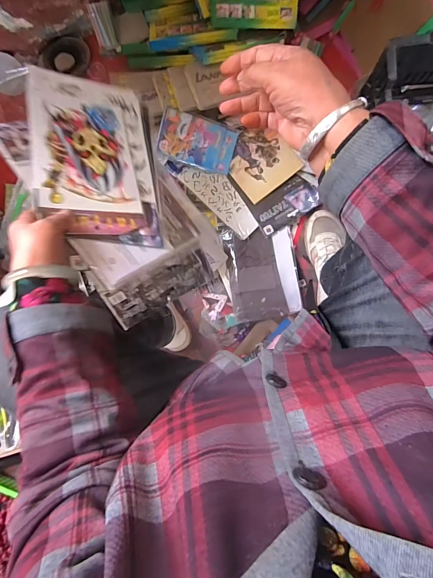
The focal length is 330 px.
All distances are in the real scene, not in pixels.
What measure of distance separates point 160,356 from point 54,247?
20.1 centimetres

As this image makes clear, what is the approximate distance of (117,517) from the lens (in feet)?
0.627

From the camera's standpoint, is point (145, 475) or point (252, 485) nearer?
point (252, 485)

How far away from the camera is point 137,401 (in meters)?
0.419

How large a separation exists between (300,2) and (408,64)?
267 millimetres

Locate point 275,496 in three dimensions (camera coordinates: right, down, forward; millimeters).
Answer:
(34, 121, 194)

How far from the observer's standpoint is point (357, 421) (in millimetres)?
214

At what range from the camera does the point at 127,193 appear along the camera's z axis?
18.65 inches

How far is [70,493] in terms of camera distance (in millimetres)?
260

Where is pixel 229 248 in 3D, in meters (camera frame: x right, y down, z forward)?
(0.030, -0.093, 0.765)

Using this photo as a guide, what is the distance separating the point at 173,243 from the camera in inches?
19.20

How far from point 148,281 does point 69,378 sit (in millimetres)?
170

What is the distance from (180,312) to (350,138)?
2.009 ft

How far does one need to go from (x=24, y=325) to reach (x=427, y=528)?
344 mm

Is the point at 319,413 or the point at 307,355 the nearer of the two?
the point at 319,413

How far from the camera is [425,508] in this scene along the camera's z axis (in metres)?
0.159

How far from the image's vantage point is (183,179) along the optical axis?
2.517 ft

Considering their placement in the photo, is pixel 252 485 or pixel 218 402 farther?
pixel 218 402

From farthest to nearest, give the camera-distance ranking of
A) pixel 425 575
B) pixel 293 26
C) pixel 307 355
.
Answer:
1. pixel 293 26
2. pixel 307 355
3. pixel 425 575

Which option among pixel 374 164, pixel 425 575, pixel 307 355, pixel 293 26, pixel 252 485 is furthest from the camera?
pixel 293 26

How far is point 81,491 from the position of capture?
0.262m

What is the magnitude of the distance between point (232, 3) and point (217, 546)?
0.837 m

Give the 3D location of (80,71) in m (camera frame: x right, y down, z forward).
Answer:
(-0.333, -0.533, 0.813)
